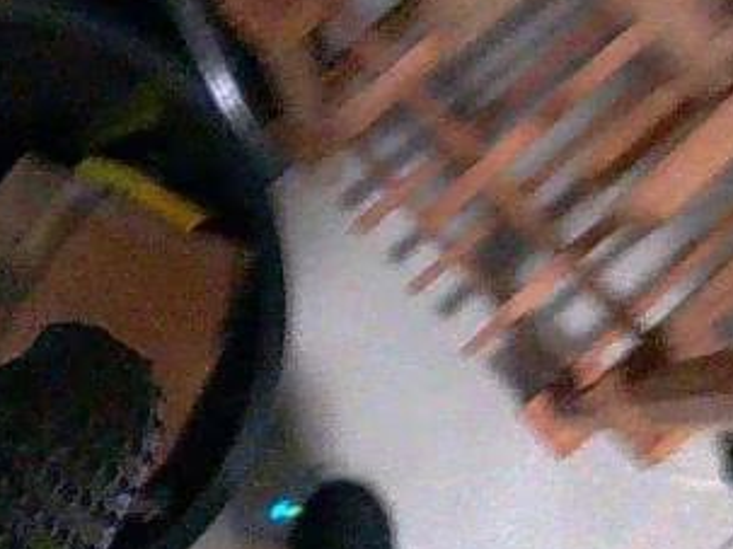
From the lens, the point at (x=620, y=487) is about twenty-three inches away.
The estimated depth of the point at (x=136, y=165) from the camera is nineteen inches.
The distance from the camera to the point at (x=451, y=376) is twenty-four inches.
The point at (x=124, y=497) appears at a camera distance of four inches.
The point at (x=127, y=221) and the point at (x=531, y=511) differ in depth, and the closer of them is the point at (x=127, y=221).
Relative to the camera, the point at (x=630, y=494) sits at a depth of twenty-three inches.
